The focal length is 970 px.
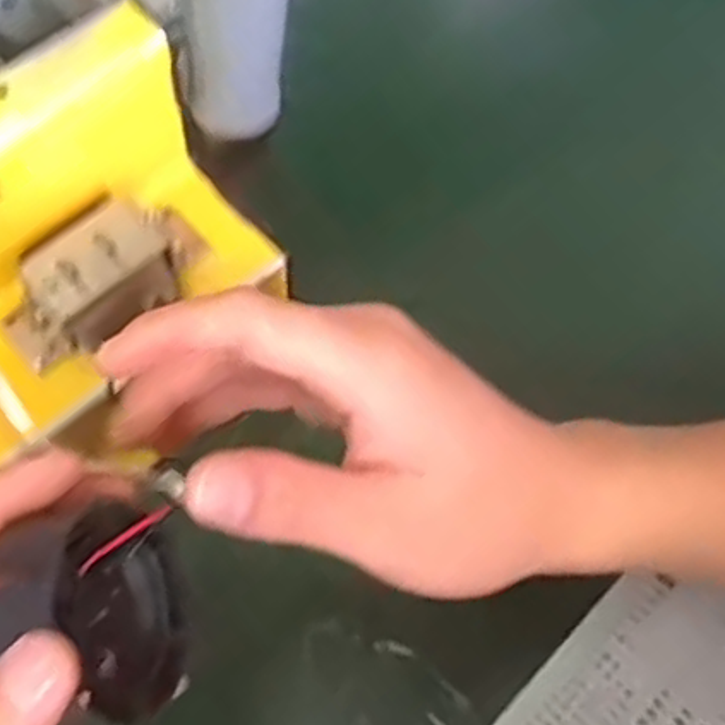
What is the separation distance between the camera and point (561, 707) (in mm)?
352

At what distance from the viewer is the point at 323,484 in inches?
10.22

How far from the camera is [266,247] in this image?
33.4 centimetres

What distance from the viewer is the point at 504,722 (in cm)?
35.0

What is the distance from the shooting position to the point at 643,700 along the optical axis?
1.153 ft

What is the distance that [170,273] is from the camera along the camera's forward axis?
31.8 centimetres

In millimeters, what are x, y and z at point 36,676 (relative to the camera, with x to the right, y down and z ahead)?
(-69, 65, 204)

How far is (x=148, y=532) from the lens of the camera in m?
0.251

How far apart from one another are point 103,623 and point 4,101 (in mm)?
155

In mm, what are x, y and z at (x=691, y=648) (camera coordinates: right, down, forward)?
(109, 96, 358)

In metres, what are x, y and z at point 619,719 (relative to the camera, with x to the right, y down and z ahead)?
(0.083, 0.117, 0.350)

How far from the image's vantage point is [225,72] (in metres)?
0.313

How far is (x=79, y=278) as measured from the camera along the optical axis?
0.981 ft
